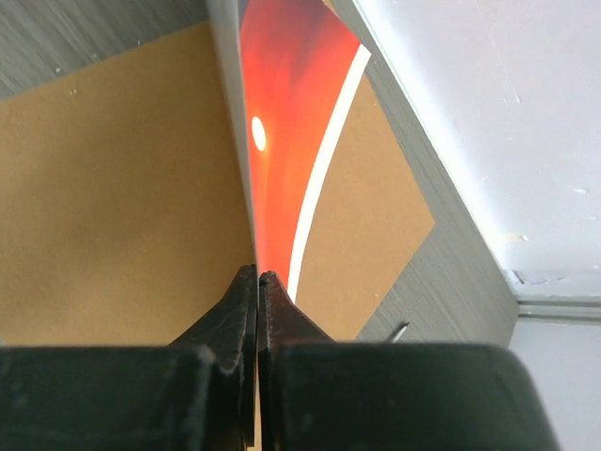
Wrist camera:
[request] Is the spot at 570,98 further away from the camera than the spot at 209,330?
[reply] yep
[request] Where along the depth axis is the spot at 273,302, counting from the camera?
[reply] 10.7cm
[request] What depth would a depth sensor at the camera report for the spot at 250,177?
[reply] 32.6cm
[request] how much farther is the spot at 500,73 compared to the spot at 228,38
[reply] 13.7cm
[request] Range to the spot at 143,333?
[reply] 25.5cm
[request] If I drew a straight line from the spot at 250,177 to the spot at 570,98, how long would it be?
[reply] 35.9cm
[request] For the log: distance between the spot at 228,38 and the spot at 273,302?
[reply] 28.8cm
